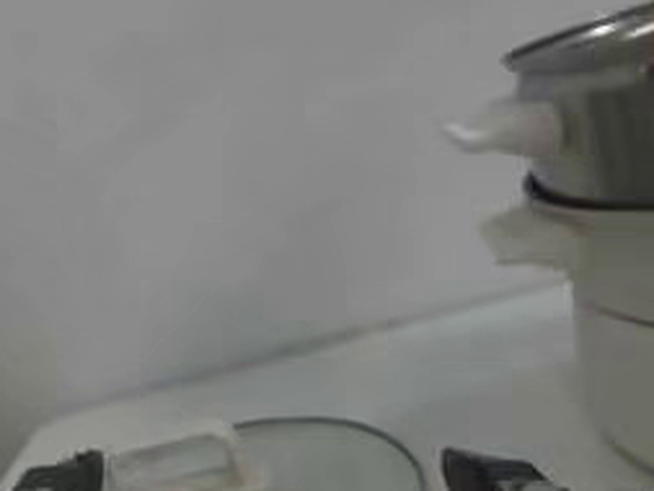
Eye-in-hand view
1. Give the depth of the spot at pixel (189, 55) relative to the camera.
28.6 in, roughly.
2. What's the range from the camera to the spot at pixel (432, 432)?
I'd say 22.1 in.
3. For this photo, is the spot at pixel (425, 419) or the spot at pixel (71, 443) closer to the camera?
The spot at pixel (425, 419), by the look of it.
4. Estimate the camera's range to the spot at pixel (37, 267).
Roughly 30.1 in from the viewpoint.
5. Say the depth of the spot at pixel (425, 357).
It's about 27.2 in away.
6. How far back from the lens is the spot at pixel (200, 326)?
30.8 in, roughly.
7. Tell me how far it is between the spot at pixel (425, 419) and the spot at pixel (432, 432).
It comes to 1.0 in.
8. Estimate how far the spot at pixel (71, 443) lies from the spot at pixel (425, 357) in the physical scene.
About 12.1 in, straight-line.
